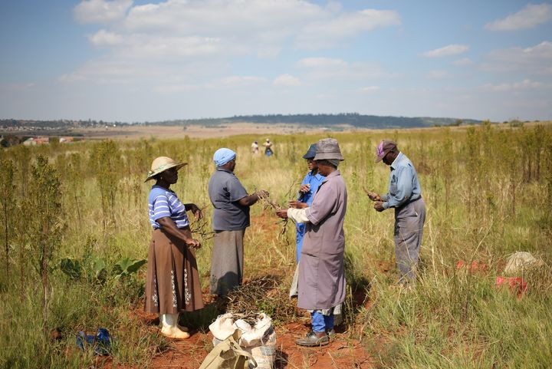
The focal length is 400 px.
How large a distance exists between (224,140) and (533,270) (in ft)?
74.9

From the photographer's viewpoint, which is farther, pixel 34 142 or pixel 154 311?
pixel 34 142

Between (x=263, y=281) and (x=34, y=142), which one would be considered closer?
(x=263, y=281)

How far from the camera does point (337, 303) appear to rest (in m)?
3.82

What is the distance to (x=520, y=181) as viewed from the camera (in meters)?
8.95

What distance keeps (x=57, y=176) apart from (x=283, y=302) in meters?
2.79

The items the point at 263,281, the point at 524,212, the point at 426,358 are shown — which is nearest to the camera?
the point at 426,358

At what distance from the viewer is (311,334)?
3957 millimetres

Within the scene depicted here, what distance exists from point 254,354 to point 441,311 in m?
1.85

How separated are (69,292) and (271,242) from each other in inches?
138

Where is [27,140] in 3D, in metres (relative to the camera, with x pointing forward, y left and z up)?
(15.56, 9.60, 1.72)

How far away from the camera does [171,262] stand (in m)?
3.93

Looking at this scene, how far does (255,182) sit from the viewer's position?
12.1m

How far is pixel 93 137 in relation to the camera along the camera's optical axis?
3350 centimetres

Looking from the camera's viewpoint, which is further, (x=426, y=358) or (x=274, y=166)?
(x=274, y=166)

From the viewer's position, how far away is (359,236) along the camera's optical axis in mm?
6586

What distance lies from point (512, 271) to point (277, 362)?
2981 mm

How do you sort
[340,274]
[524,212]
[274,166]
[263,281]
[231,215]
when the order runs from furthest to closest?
[274,166] → [524,212] → [263,281] → [231,215] → [340,274]

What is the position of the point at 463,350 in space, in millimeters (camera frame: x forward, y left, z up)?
(3037, -1417, -1251)

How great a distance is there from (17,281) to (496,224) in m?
6.93

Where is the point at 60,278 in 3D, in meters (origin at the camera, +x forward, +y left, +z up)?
(4.90, 2.63, -1.15)

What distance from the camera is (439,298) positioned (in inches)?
157

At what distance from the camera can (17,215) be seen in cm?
432
